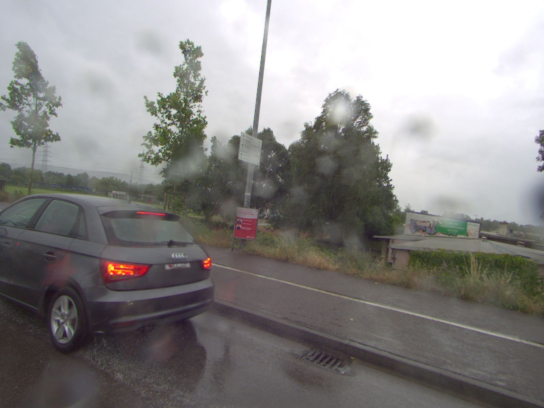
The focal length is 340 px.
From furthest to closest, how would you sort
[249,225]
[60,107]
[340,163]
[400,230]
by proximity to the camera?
[400,230], [340,163], [60,107], [249,225]

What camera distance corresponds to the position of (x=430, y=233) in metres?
52.1

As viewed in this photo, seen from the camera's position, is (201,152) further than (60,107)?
No

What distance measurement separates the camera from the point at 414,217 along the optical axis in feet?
175

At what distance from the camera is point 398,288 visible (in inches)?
292

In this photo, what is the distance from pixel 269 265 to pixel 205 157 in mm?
6231

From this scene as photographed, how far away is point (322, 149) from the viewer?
36026 mm

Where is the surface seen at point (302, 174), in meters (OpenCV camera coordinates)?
(3.03, -2.78, 33.55)

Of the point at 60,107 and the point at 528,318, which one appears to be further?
the point at 60,107

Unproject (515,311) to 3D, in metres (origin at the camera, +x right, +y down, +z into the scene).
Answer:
(4.65, 1.98, 6.41)

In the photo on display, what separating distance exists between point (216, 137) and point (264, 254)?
4130cm

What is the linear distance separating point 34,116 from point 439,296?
22487mm

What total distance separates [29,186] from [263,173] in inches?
1023

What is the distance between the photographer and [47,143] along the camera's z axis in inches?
777

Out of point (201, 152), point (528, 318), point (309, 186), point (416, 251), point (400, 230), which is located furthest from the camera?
point (400, 230)

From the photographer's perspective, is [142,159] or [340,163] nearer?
[142,159]

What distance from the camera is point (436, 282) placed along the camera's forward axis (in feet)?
24.6

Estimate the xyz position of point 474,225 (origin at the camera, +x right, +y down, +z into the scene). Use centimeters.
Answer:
(2953, 298, 4919)

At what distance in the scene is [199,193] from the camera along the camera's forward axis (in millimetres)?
42635

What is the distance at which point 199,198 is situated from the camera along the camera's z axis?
4383 centimetres

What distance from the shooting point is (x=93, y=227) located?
10.3 ft

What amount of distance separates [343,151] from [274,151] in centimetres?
1231

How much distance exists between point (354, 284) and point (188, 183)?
43.0m
